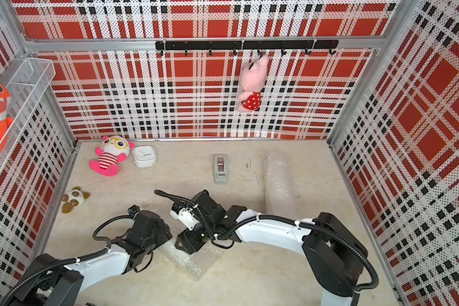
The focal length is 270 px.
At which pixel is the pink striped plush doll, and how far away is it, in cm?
(113, 150), 111.8 cm
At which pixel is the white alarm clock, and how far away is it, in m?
(144, 156), 1.142 m
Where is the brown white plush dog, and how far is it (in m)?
(75, 197), 1.014 m
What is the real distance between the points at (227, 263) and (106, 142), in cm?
66.7
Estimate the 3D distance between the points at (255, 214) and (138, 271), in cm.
36.8
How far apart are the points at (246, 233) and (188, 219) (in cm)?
23.3
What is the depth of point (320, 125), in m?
1.22
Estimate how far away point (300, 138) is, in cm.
126.7
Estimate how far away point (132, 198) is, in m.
1.05
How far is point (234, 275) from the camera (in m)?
0.87
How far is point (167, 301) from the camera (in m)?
0.82
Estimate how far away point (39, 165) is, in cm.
102.7
